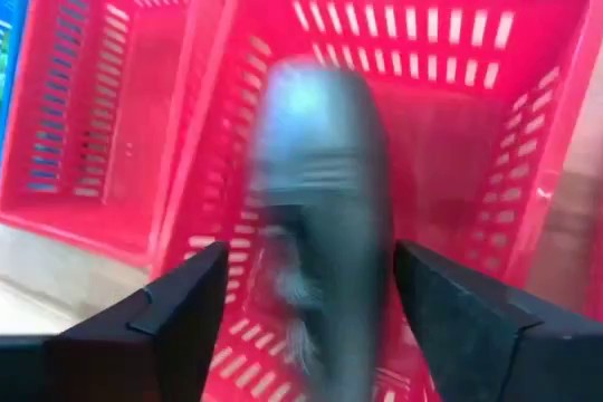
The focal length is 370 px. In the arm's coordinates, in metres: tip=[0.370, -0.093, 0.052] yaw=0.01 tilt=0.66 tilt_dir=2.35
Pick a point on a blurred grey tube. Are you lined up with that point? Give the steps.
Blurred grey tube: pixel (319, 168)
Going straight down, the gripper lands at: (322, 263)
Gap right in the image ≈ -0.001 m
Gap up in the image ≈ 0.029 m
Image right, in the arm's axes = (cos(yaw), sin(yaw)) = (cos(0.01), sin(0.01)) = (1.000, 0.010)
Image up, in the arm's axes = (-sin(yaw), cos(yaw)) = (-0.010, 1.000)
Move = gap right × image right + gap up × image up = -0.001 × (1.000, 0.010) + 0.029 × (-0.010, 1.000) = (-0.001, 0.029) m
New position = tip + move = (0.370, -0.093) + (-0.001, 0.029) = (0.369, -0.064) m
Distance to move = √((-0.001)² + 0.029²) = 0.029 m
Lined up (within 0.02 m)? 0.029 ≥ 0.02, so no
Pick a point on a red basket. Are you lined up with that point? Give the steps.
Red basket: pixel (554, 134)
Going straight down, the gripper lands at: (322, 263)
Gap right in the image ≈ 0.059 m
Gap up in the image ≈ 0.030 m
Image right, in the arm's axes = (cos(yaw), sin(yaw)) = (cos(0.01), sin(0.01)) = (1.000, 0.010)
Image up, in the arm's axes = (-sin(yaw), cos(yaw)) = (-0.010, 1.000)
Move = gap right × image right + gap up × image up = 0.059 × (1.000, 0.010) + 0.030 × (-0.010, 1.000) = (0.059, 0.031) m
New position = tip + move = (0.370, -0.093) + (0.059, 0.031) = (0.429, -0.062) m
Distance to move = √(0.059² + 0.031²) = 0.067 m
Lined up (within 0.02 m)? 0.067 ≥ 0.02, so no
